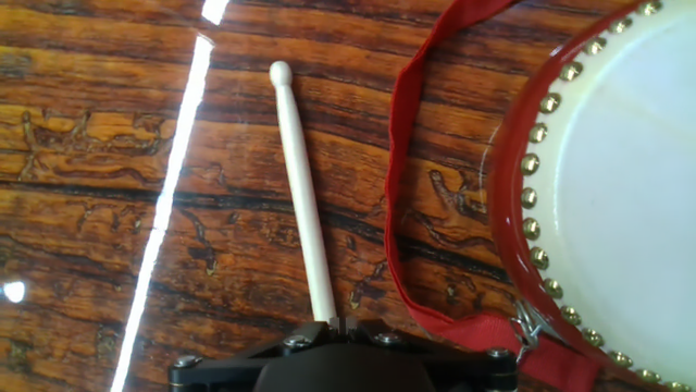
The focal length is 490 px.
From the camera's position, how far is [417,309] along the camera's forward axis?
0.30 m

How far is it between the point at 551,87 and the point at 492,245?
0.435 feet

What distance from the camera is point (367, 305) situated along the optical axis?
32.8 centimetres

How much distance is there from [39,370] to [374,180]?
295 millimetres

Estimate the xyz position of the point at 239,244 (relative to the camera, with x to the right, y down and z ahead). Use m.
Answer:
(-0.078, 0.037, 0.343)

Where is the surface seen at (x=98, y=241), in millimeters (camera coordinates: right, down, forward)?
(-186, 37, 363)

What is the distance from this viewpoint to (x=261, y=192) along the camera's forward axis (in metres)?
0.34

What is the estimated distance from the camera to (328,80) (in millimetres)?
329

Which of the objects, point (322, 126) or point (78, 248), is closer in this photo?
point (322, 126)

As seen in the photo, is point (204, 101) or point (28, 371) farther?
point (28, 371)

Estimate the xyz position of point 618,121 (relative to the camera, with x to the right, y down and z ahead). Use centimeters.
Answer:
(10.3, -2.7, 19.1)

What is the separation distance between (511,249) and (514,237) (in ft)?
0.04

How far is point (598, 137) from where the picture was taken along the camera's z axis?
19.3 cm

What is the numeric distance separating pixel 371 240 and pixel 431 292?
0.05 meters

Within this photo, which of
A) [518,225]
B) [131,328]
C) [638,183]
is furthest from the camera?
[131,328]

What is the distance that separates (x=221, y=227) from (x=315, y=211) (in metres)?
0.07

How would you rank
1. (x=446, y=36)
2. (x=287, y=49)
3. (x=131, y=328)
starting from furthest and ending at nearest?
(x=131, y=328), (x=287, y=49), (x=446, y=36)

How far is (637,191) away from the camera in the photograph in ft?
0.62

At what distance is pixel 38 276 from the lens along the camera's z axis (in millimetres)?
372

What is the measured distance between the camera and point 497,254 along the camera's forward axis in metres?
0.31

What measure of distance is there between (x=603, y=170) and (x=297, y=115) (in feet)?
0.64

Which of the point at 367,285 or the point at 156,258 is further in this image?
the point at 156,258

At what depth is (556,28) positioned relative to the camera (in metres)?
0.30
